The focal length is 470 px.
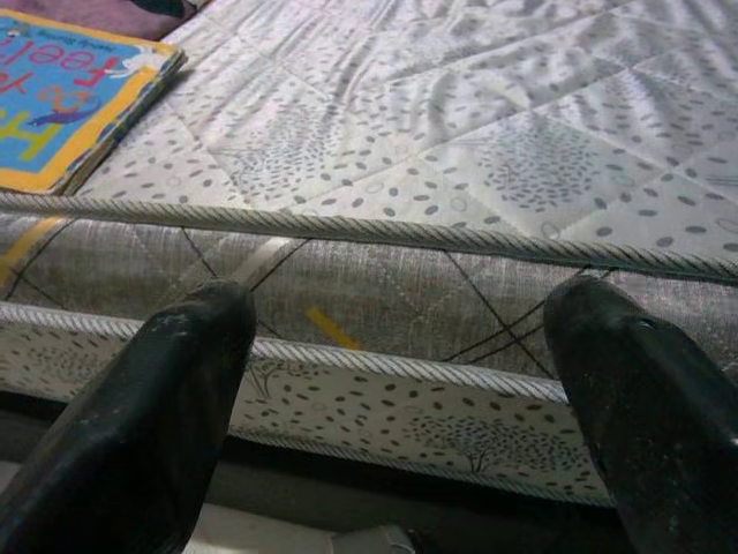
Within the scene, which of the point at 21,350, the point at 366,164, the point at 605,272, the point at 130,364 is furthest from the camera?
the point at 21,350

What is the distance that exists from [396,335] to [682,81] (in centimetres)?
27.6

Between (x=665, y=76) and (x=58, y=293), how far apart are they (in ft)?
1.42

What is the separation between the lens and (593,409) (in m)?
0.08

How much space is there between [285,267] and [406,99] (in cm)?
17.0

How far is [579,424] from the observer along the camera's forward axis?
87 millimetres

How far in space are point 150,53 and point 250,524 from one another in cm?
48.5

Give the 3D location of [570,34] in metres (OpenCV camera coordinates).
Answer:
(0.172, -0.211, 0.404)

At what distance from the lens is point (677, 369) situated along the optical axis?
6.2cm

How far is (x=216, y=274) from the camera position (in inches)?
10.12

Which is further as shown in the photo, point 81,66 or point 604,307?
point 81,66

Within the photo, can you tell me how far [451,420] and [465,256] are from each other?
11.2 centimetres

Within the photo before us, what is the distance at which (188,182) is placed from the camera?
287 mm

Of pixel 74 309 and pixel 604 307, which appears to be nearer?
pixel 604 307

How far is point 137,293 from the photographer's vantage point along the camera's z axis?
0.902ft

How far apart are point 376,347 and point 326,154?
12.7 centimetres

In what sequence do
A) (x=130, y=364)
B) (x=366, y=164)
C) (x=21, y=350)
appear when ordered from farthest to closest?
(x=21, y=350)
(x=366, y=164)
(x=130, y=364)

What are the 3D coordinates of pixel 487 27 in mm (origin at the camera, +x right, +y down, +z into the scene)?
(107, -230, 430)

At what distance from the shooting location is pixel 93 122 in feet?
1.07

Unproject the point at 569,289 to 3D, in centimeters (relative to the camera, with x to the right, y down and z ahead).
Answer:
(4.0, 0.2, 9.5)

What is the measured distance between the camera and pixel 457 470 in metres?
0.34

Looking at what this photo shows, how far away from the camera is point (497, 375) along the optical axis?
241 millimetres

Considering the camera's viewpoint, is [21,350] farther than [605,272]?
Yes
